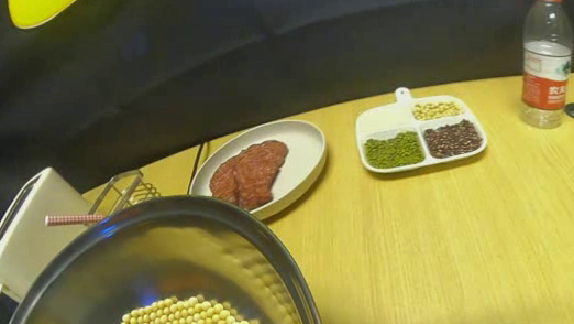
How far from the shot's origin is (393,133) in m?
0.457

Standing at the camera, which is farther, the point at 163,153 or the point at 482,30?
the point at 163,153

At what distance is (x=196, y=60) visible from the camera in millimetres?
570

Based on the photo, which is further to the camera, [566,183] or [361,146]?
[361,146]

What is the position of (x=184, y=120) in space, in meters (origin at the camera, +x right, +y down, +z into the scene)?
(-0.195, -0.096, 0.651)

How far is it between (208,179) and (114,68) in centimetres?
31.6

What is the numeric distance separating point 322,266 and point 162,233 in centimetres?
18.3

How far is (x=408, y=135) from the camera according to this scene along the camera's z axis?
0.439 metres

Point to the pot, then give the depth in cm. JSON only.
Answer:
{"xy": [158, 273], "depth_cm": 23.0}

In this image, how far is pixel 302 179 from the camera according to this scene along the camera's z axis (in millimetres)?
419

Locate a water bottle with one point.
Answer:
(545,58)

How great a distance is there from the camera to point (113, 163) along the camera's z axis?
710mm

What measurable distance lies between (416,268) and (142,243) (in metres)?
0.234

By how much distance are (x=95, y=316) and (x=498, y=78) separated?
2.154 ft

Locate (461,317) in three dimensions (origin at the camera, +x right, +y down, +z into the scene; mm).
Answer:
(137, 138, 230)

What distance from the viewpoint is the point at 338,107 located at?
603 millimetres

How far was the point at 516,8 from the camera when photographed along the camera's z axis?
42.8cm

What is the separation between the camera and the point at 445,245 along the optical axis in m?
0.297

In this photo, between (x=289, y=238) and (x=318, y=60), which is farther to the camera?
(x=318, y=60)
